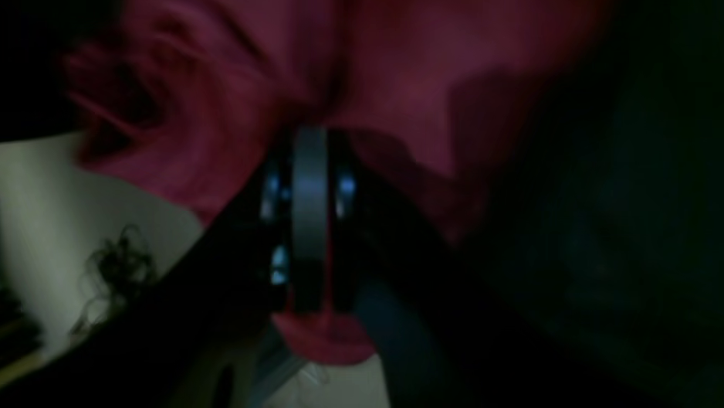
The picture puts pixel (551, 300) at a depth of 147 millimetres.
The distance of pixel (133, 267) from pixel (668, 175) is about 2581 millimetres.
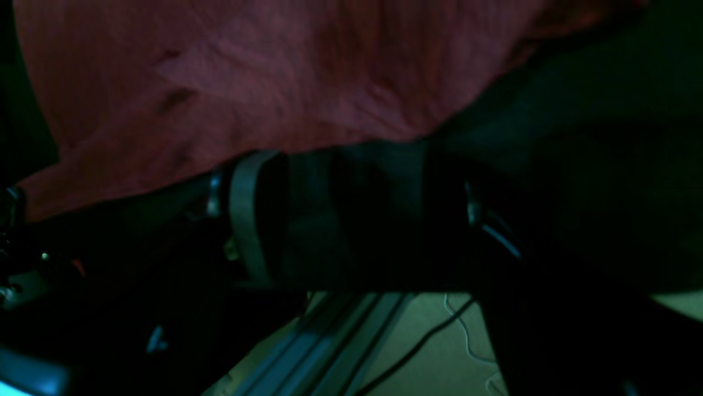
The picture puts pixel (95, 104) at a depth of 239 millimetres.
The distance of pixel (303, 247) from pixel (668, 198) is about 150 millimetres.
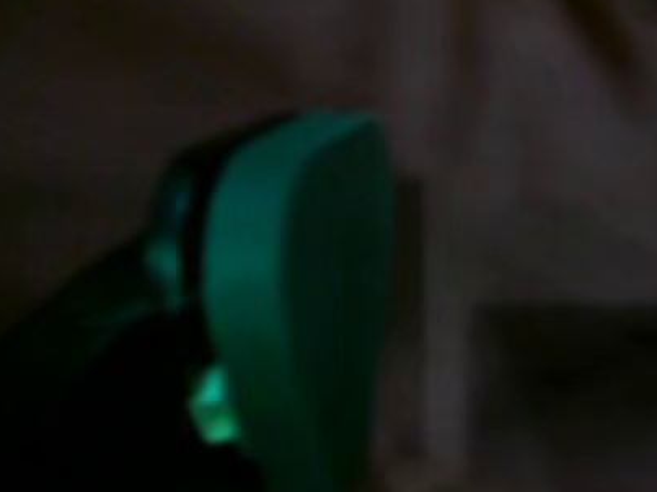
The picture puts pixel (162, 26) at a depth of 187 millimetres.
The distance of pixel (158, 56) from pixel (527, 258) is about 81 millimetres.
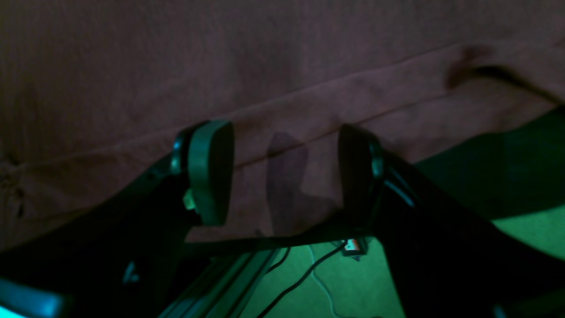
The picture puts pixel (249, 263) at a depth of 393 millimetres.
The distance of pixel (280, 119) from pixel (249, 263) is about 314 millimetres.
